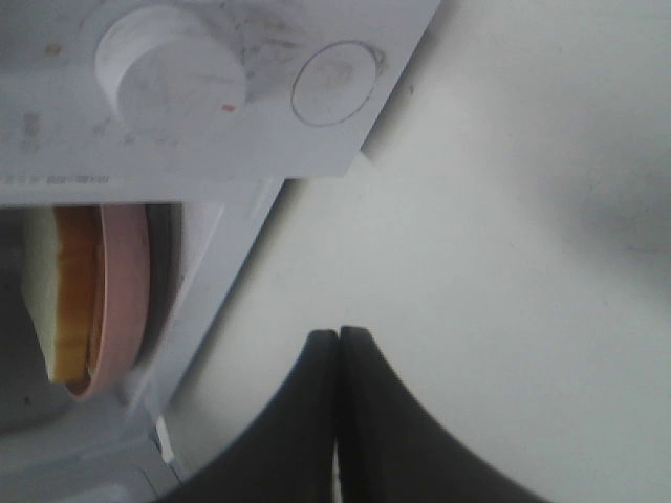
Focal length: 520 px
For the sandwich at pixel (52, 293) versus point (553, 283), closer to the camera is point (553, 283).
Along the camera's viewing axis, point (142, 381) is 37.0 cm out.
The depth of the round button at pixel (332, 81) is 18.8 cm.
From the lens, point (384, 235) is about 24.4 cm away.
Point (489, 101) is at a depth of 19.6 cm.
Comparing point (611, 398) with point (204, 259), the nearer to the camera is point (611, 398).
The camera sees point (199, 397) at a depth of 40.4 cm.
